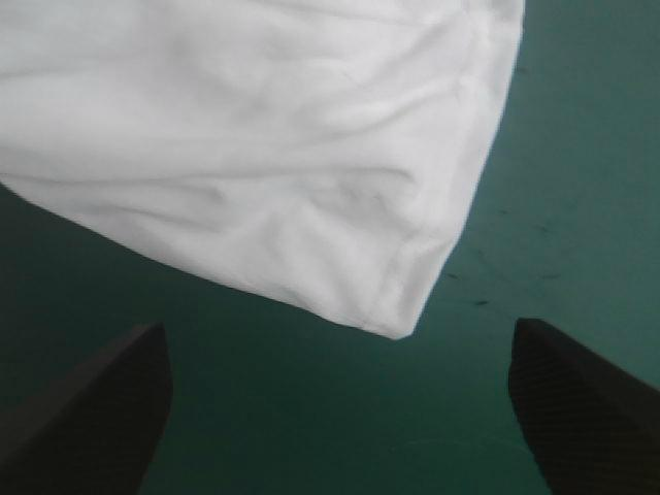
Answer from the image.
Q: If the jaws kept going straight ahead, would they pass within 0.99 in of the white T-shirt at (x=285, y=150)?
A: no
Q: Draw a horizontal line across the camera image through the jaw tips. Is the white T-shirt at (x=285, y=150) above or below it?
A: above
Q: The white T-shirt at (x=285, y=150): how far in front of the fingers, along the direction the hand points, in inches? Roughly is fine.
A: 3 in
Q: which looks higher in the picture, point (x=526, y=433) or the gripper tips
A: the gripper tips
